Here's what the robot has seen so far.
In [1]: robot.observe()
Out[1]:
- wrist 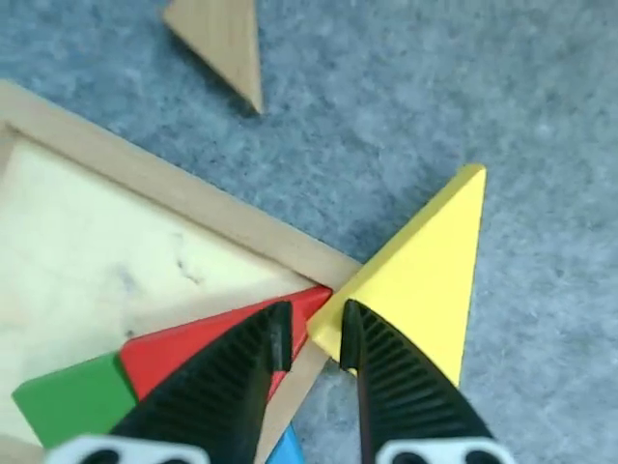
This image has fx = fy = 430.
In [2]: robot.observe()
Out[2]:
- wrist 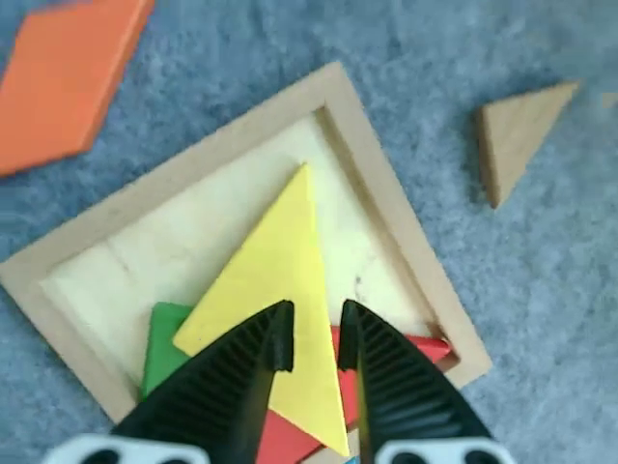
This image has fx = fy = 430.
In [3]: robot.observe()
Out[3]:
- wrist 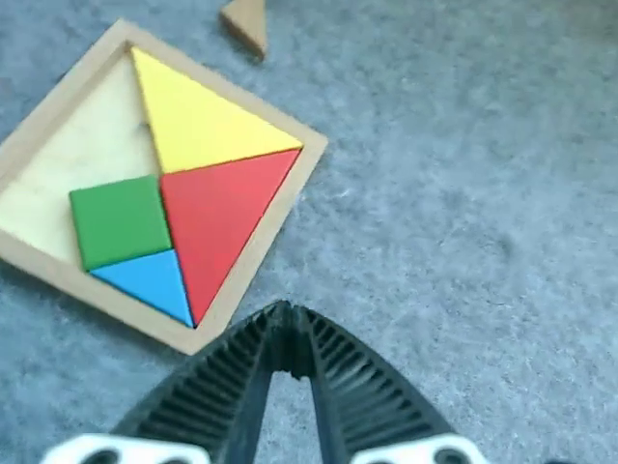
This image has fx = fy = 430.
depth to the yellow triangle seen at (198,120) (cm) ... 20.1
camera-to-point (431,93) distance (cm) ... 25.1
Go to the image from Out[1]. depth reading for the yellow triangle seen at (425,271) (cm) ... 12.2
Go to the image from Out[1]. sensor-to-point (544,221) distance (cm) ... 13.3
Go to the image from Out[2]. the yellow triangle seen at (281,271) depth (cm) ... 13.5
